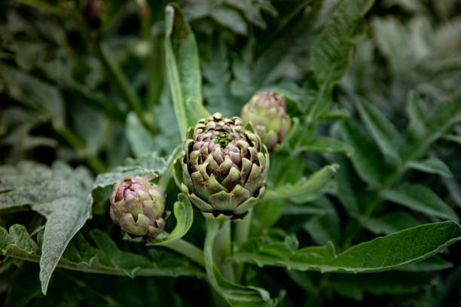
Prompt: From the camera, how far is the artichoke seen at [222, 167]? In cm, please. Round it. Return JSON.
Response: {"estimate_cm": 57}

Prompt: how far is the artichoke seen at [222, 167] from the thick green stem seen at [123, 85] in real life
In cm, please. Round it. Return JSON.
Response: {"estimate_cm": 38}

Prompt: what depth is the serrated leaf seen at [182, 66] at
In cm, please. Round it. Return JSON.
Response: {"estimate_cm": 69}

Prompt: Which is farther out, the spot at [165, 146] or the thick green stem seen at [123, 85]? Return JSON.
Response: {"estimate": "thick green stem seen at [123, 85]"}

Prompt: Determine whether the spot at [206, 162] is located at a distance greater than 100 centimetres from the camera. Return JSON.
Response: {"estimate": false}

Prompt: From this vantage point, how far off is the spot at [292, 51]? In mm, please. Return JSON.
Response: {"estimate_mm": 766}

